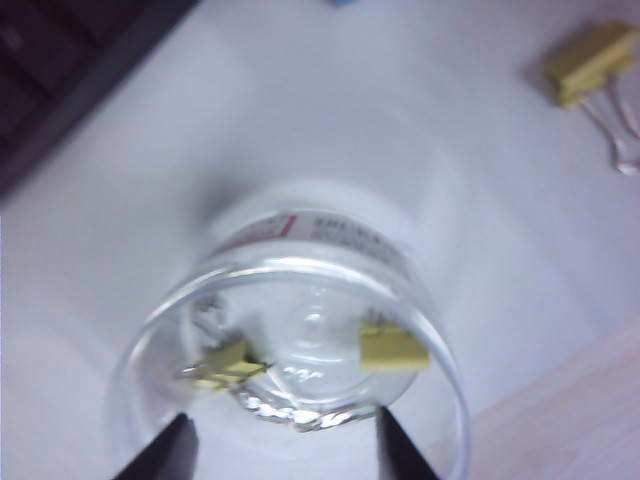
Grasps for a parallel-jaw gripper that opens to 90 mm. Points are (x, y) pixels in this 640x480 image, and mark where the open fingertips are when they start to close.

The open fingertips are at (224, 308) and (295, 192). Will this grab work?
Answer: Yes

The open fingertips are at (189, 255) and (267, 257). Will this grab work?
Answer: No

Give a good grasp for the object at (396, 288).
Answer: [[315, 296], [381, 225]]

